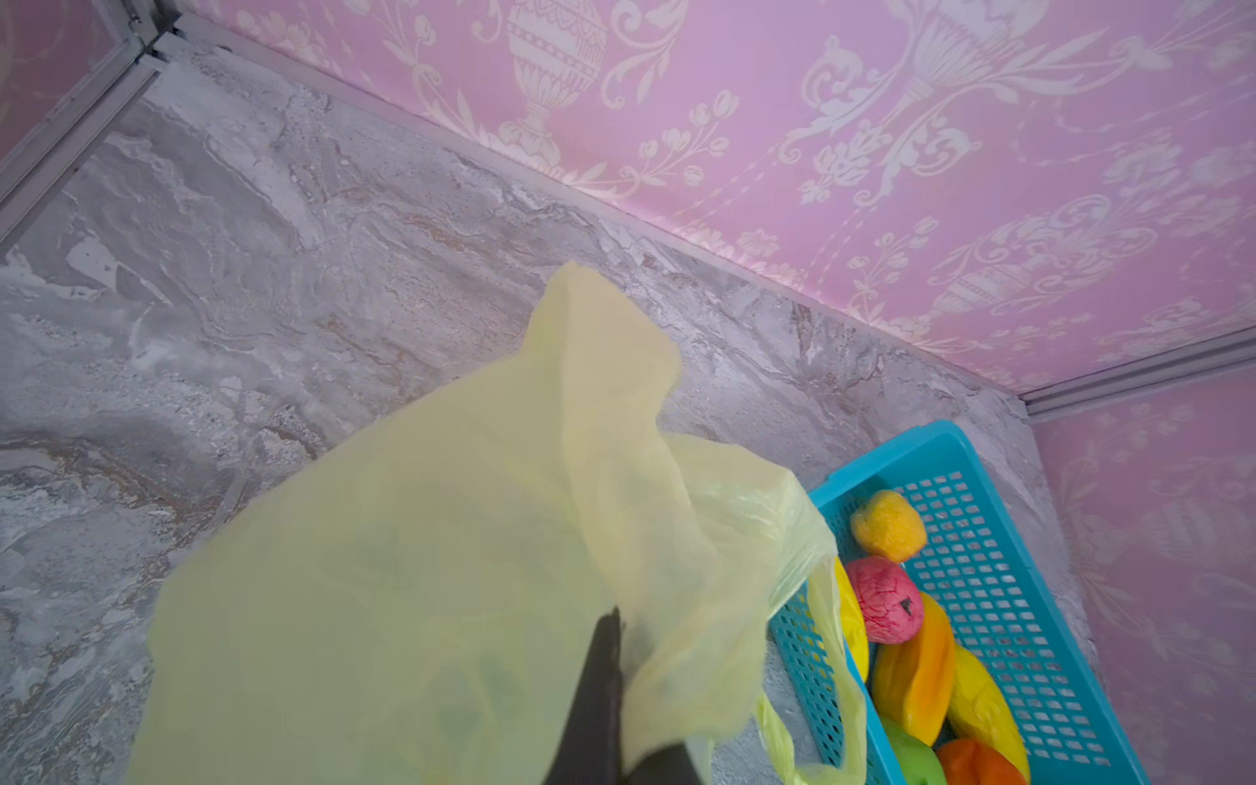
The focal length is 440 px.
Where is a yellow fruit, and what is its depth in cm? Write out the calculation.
Position in the image: (887, 527)
Endpoints: (865, 551), (913, 507)
Size in the image = sqrt((913 - 865)^2 + (551 - 507)^2) = 65 px
True size ≈ 5.9 cm
Distance = focal length * true size / size in the image = 440 * 5.9 / 65 = 39.9 cm
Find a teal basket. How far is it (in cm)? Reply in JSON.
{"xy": [975, 565], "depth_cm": 43.3}
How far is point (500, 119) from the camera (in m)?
0.433
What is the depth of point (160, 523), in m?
0.253
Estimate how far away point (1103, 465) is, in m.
0.660
